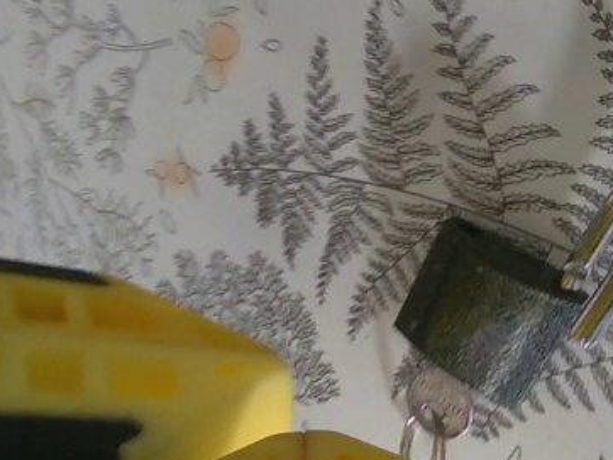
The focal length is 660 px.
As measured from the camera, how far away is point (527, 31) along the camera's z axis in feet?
0.436

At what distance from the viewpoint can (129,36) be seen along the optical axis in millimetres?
214

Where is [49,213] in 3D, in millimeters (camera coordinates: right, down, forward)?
(-102, -6, 260)

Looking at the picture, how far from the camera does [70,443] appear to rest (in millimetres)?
75

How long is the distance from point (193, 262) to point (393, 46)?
0.312 feet

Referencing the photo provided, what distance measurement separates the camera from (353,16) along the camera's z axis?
0.159m

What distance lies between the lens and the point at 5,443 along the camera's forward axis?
72 mm

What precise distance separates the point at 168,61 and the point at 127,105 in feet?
0.085

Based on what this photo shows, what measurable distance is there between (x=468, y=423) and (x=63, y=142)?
0.177m

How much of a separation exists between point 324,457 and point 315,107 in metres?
0.106

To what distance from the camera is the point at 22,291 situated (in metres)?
0.106

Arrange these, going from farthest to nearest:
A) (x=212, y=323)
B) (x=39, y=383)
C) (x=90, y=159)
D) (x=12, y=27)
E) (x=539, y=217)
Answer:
(x=12, y=27)
(x=90, y=159)
(x=539, y=217)
(x=212, y=323)
(x=39, y=383)

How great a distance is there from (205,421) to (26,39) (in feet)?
0.710

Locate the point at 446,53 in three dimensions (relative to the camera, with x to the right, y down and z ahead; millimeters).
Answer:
(31, -39, 145)

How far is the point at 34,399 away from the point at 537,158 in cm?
10.4

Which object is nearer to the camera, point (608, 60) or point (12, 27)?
point (608, 60)

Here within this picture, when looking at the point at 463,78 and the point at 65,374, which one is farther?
the point at 463,78

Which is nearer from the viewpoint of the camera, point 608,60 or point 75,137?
point 608,60

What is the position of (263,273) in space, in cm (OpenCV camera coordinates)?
(-1.2, 1.2, 19.0)

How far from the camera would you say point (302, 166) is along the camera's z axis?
0.175 metres

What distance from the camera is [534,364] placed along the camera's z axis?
0.132m

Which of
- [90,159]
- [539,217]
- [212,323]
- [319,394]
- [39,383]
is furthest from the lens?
[90,159]

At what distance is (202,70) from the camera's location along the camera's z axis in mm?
194
